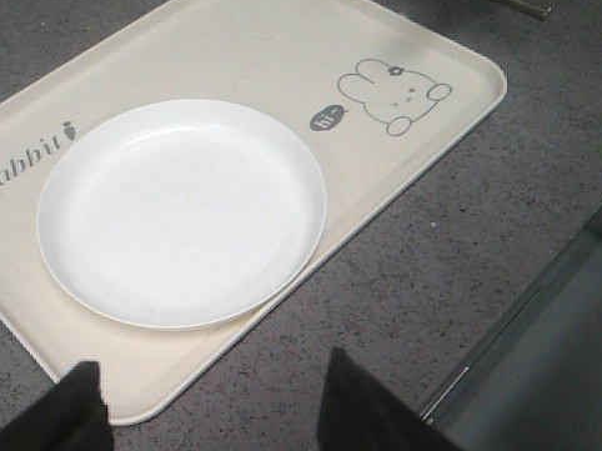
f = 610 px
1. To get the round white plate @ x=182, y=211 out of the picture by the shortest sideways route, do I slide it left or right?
Left
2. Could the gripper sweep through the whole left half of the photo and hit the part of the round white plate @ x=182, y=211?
Yes
